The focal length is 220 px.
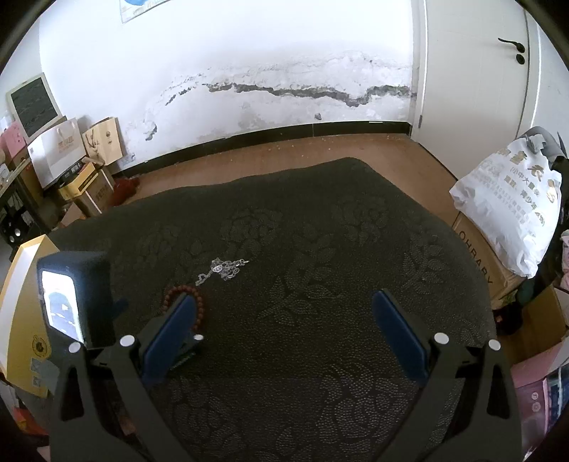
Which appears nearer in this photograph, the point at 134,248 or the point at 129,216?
the point at 134,248

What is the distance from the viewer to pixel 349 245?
27.2 cm

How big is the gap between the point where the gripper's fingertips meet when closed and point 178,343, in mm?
71

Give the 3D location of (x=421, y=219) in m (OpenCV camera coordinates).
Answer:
(0.208, -0.021, 0.288)

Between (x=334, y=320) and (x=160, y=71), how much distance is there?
5.298 feet

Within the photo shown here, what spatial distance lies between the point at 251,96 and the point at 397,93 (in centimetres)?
106.5

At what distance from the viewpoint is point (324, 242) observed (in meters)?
0.28

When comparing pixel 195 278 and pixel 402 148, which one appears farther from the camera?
pixel 402 148

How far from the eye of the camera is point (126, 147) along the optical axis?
1.27 m

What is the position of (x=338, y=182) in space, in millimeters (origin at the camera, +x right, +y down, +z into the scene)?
(90, -87, 363)

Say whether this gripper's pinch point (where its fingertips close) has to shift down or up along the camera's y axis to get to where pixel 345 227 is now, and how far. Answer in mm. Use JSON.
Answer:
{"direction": "up", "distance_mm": 44}

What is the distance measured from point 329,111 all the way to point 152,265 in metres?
1.47

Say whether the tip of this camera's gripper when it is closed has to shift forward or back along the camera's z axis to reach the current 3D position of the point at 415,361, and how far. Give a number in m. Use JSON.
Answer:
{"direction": "back", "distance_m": 0.071}

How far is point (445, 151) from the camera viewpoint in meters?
1.07

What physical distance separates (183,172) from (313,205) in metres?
1.34

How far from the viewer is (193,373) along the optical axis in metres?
0.18

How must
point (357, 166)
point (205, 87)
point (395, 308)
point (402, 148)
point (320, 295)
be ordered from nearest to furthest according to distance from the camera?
point (395, 308)
point (320, 295)
point (357, 166)
point (205, 87)
point (402, 148)

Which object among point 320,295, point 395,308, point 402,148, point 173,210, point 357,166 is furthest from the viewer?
point 402,148

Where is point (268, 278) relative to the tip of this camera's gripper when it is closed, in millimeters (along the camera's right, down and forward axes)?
(-21, 17, 124)

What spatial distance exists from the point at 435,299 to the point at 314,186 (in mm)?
256

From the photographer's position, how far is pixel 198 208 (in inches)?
14.06

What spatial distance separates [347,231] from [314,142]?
1.29 metres

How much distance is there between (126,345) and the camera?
5.5 centimetres

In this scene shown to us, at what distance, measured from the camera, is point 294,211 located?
323 millimetres

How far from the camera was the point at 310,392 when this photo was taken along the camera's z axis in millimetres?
163

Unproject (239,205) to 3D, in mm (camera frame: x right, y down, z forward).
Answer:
(-75, -45, 348)
